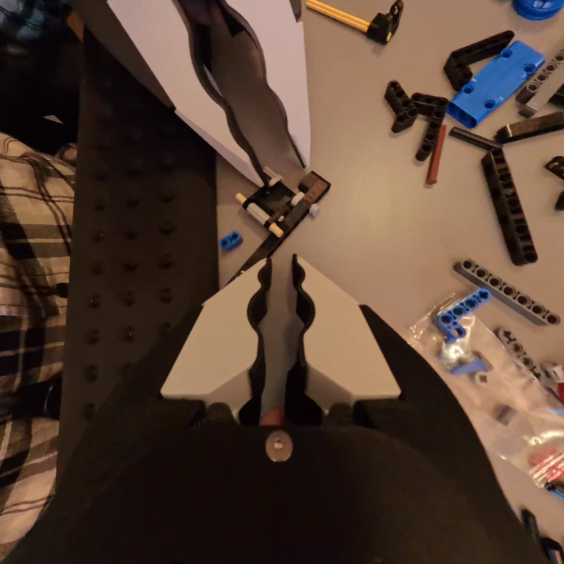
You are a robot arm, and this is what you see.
farther item, the small black assembly located at (279, 204) vs the surface at (210, 361) ... the small black assembly located at (279, 204)
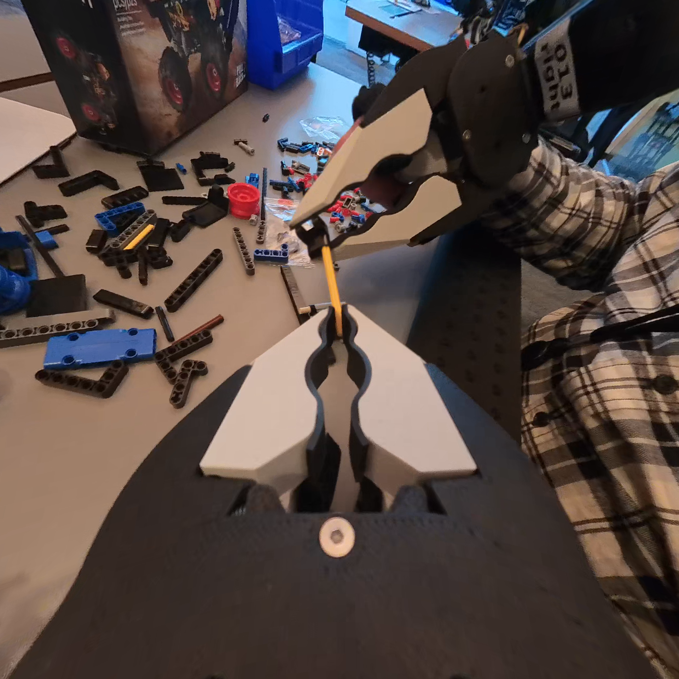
farther item, the surface at (498, 126) vs the set box located at (147, 73) ... the set box located at (147, 73)
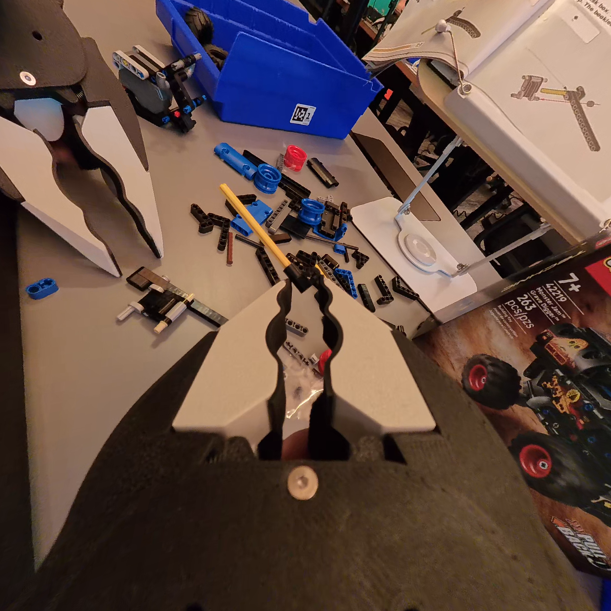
farther item, the blue bin located at (281, 76) vs the black connector located at (299, 276) ... the blue bin
